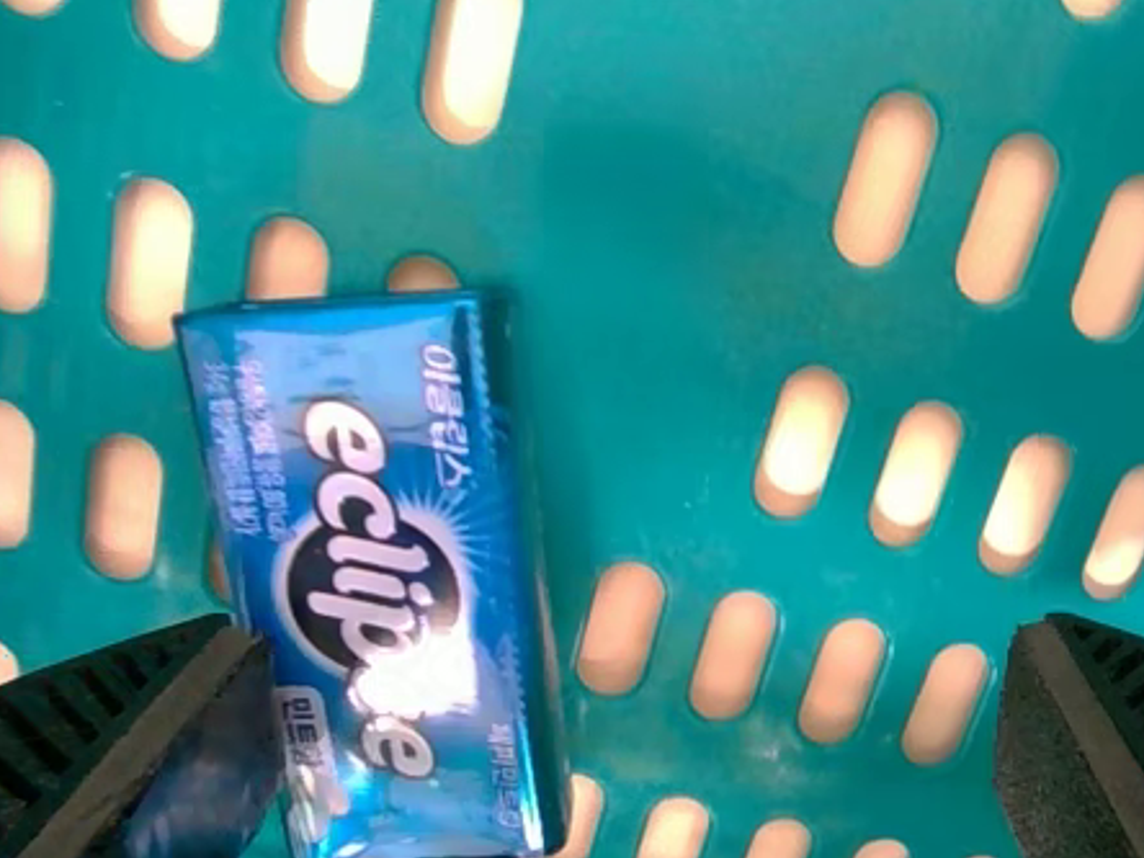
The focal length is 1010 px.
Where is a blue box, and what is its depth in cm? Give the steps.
Position in the image: (362, 444)
Opposite edges: (239, 610), (537, 552)
Size in pixels = sqrt((537 - 239)**2 + (610 - 552)**2) = 304 px
True size ~ 3.5 cm
Distance = focal length * true size / size in pixels = 1010 * 3.5 / 304 = 11.6 cm
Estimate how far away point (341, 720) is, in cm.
12.3
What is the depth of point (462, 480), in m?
0.12
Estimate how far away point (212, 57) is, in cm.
12.7
